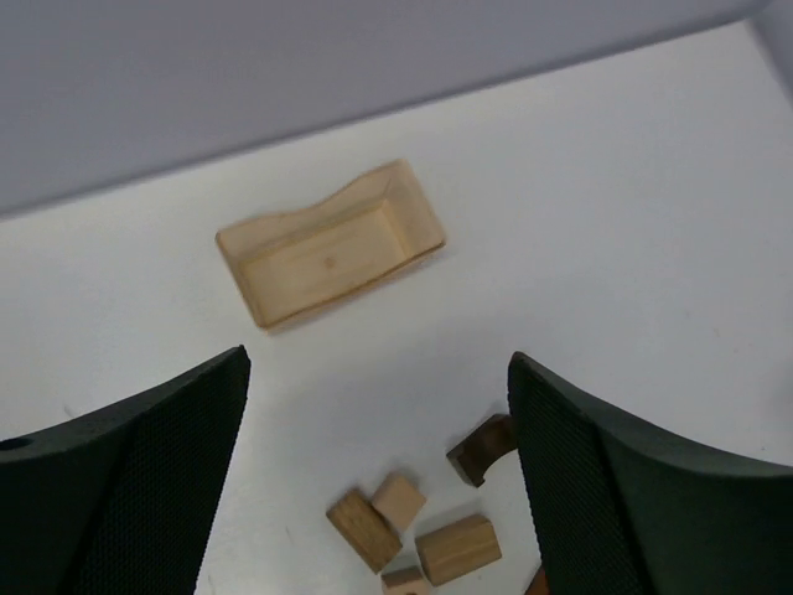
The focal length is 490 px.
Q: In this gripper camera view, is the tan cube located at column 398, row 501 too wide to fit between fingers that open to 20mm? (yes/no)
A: yes
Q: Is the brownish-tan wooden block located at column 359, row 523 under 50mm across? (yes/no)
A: yes
